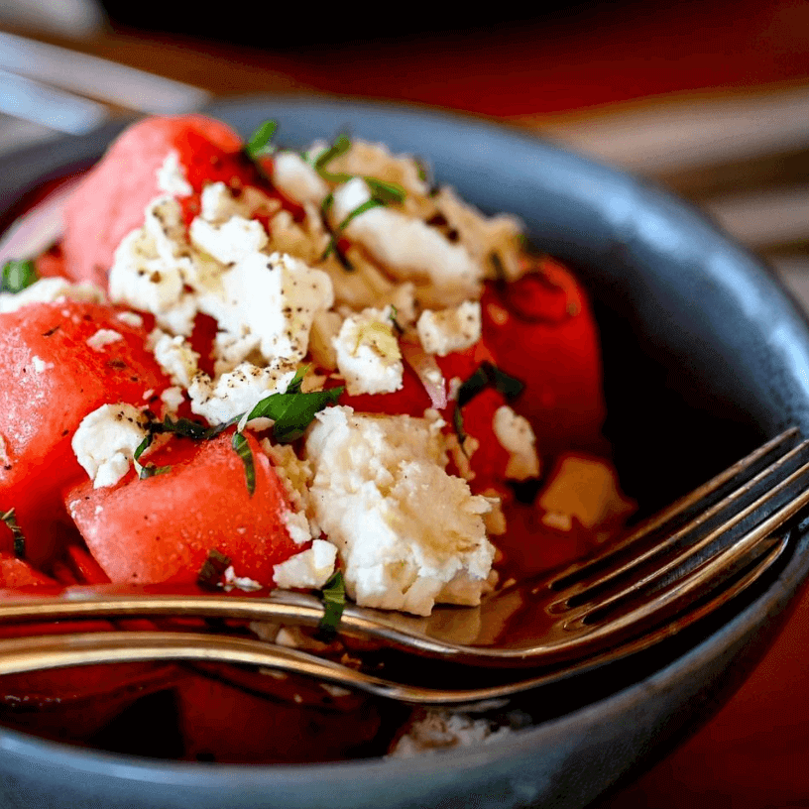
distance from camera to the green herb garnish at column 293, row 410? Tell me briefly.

20.0 cm from the camera.

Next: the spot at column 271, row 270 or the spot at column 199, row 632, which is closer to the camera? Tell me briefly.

The spot at column 199, row 632 is closer.

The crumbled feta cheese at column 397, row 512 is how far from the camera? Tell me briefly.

I'd estimate 19.1 cm.

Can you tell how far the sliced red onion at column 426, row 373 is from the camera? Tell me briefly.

21.7 cm, roughly.

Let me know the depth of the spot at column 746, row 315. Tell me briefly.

Roughly 23.8 cm.

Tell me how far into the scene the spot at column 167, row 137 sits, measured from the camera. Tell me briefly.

Around 24.0 cm.

